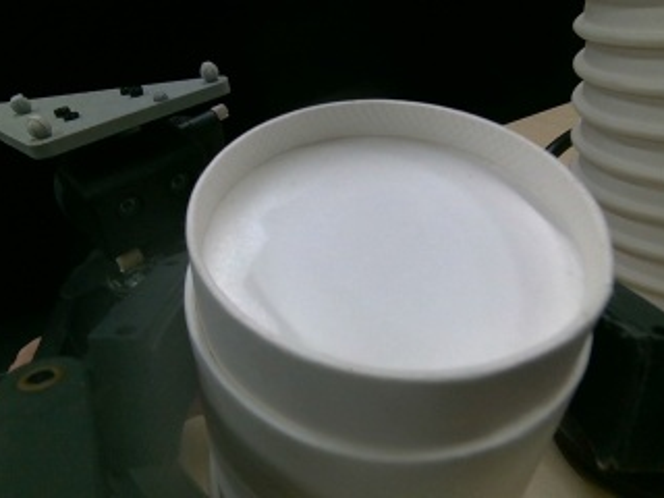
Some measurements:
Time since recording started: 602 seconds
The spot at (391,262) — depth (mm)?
74 millimetres.
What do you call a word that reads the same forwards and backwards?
A palindrome
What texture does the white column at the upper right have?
It has a series of raised horizontal ridges, one above another.
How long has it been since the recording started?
It has been 602 seconds since the recording started.
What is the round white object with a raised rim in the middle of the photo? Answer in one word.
Cup
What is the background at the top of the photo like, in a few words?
Very dark, almost black
